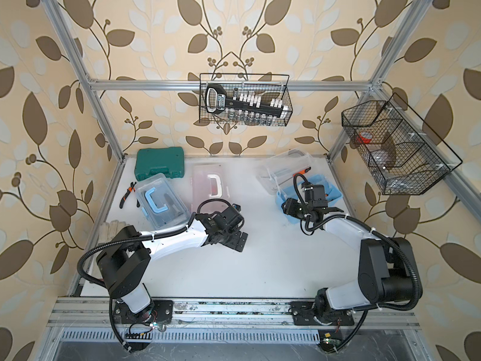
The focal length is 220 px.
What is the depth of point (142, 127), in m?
1.13
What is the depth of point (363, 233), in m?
0.52
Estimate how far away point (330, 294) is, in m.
0.64
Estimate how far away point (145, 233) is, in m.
0.49
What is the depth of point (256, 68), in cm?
88.9
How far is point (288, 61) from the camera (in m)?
0.87
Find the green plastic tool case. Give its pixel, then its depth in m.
(168, 161), 1.177 m
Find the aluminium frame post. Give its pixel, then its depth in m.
(78, 60), 0.852 m
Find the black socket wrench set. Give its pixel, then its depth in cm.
(242, 108), 86.1 cm
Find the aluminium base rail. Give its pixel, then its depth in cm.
(84, 321), 73.3 cm
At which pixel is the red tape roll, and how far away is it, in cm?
(364, 137), 81.9 cm
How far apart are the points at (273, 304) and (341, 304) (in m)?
0.25
